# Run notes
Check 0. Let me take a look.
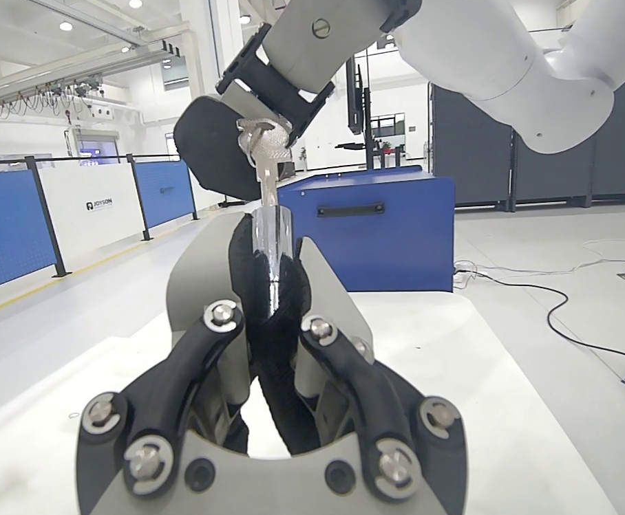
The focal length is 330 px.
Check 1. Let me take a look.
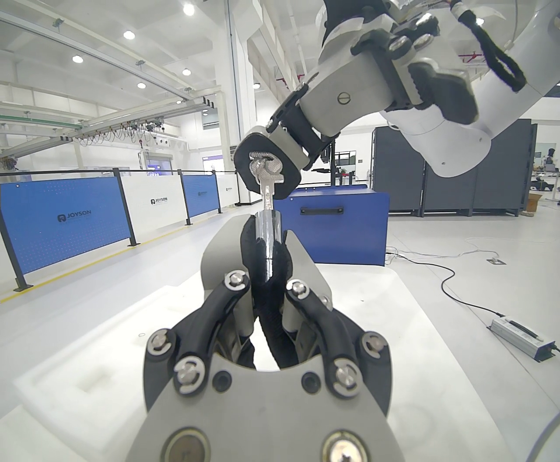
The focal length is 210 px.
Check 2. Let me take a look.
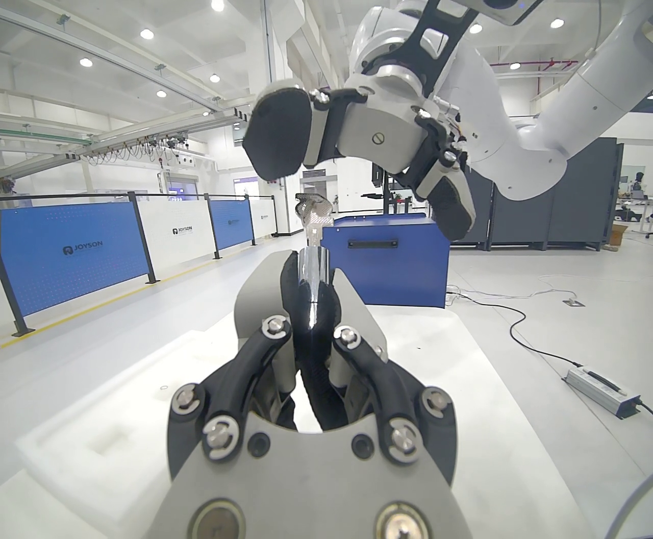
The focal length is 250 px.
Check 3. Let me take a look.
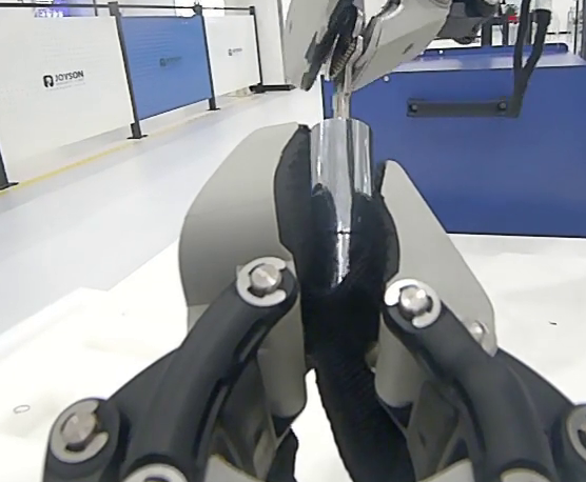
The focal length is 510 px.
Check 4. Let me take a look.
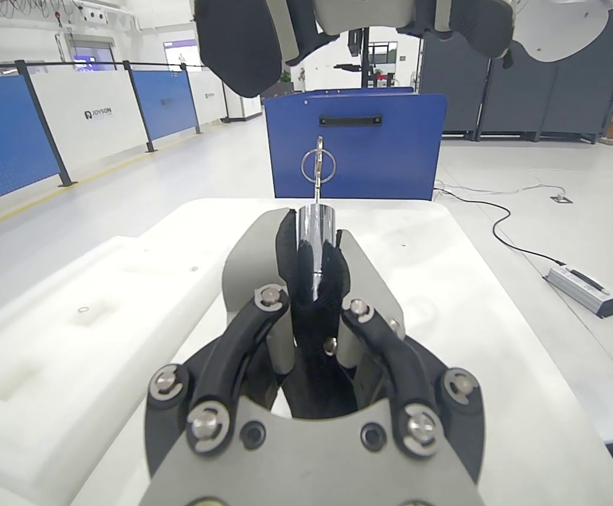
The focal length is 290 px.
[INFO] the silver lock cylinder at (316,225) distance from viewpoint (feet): 0.4
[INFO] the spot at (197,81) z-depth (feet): 16.2
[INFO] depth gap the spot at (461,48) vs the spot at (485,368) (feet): 9.0
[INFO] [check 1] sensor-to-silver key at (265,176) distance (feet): 0.5
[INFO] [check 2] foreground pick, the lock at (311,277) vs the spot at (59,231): lock at (311,277)
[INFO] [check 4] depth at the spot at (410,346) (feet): 0.3
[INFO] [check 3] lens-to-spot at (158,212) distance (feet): 8.9
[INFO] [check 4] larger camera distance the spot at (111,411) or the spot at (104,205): spot at (104,205)
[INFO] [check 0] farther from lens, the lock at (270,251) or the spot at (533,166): spot at (533,166)
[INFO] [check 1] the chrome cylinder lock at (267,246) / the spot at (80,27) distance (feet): 18.5
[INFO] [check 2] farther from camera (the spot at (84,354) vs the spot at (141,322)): spot at (141,322)
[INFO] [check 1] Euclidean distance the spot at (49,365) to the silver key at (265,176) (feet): 1.3
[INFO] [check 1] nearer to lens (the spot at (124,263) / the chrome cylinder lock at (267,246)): chrome cylinder lock at (267,246)
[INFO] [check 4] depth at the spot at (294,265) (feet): 0.4
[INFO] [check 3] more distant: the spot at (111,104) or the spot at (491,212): spot at (111,104)
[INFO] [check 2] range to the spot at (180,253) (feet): 12.4
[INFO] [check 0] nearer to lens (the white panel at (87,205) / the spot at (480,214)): white panel at (87,205)
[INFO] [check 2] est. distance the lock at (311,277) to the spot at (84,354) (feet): 7.4
